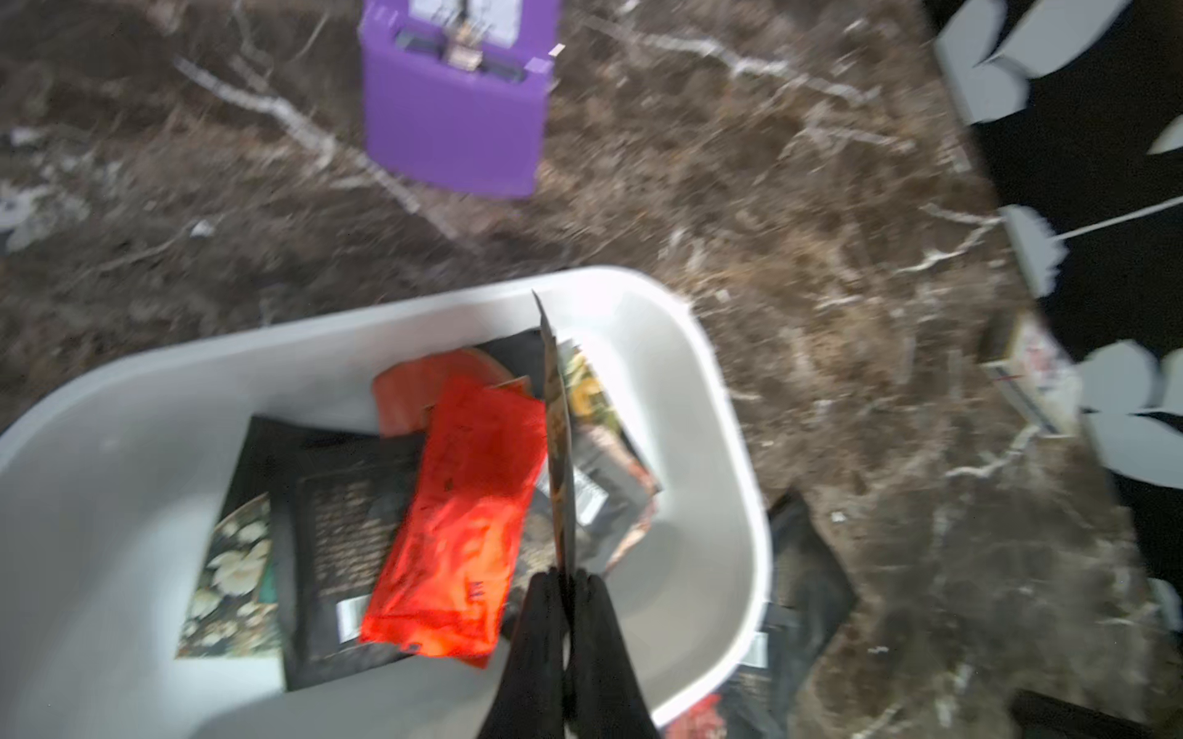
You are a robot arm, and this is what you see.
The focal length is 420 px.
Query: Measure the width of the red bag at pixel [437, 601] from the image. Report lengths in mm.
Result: 47 mm
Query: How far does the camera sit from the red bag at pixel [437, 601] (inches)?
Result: 6.6 in
